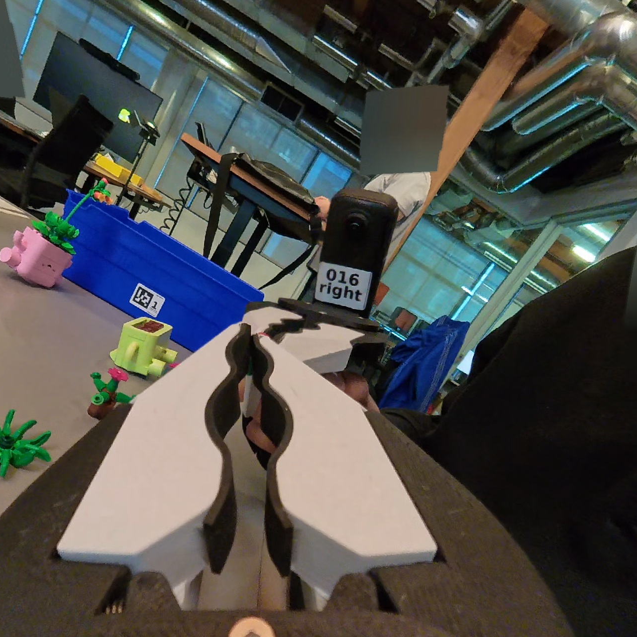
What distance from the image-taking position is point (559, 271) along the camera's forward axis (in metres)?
5.181

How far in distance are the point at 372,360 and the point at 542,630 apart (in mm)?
182

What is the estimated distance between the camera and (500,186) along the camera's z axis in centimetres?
413.4

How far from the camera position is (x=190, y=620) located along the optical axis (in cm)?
4.5

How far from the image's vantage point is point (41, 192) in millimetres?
2039

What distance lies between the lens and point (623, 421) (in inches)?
9.74

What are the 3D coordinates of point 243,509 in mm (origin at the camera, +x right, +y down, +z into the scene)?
(-57, 142, 275)

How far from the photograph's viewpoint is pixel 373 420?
9.2 cm

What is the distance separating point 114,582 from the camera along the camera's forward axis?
51 mm

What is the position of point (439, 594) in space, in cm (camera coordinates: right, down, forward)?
(1.7, 4.1, 5.8)

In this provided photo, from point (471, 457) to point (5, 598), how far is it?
0.317m

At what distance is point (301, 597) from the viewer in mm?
230

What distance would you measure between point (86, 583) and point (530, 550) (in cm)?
25.6

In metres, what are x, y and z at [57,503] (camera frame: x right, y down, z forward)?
(-0.047, 0.033, 0.061)

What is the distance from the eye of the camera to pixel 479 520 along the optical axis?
0.071 m
